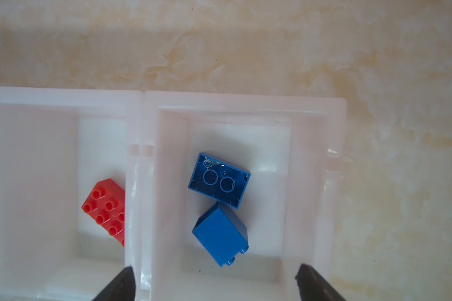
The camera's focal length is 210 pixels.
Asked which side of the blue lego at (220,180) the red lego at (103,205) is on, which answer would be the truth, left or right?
left
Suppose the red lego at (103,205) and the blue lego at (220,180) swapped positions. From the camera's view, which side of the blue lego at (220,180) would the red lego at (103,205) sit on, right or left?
right
